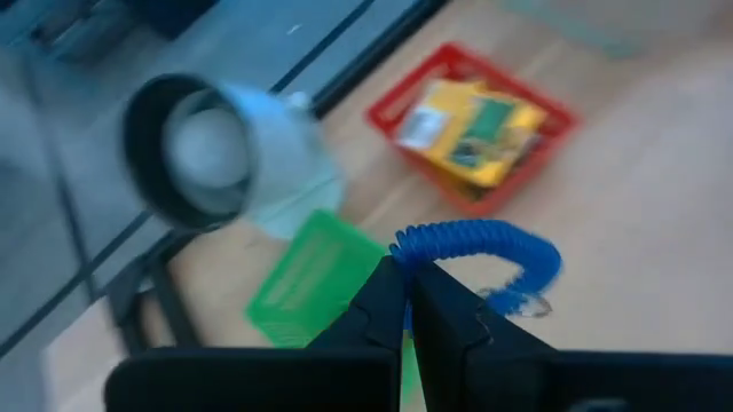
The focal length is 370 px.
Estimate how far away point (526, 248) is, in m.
0.116
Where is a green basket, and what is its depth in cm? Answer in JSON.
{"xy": [324, 268], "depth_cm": 36.2}
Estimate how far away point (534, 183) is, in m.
0.331
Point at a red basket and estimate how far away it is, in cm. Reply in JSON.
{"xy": [454, 64], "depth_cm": 35.8}
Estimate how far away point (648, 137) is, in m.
0.313
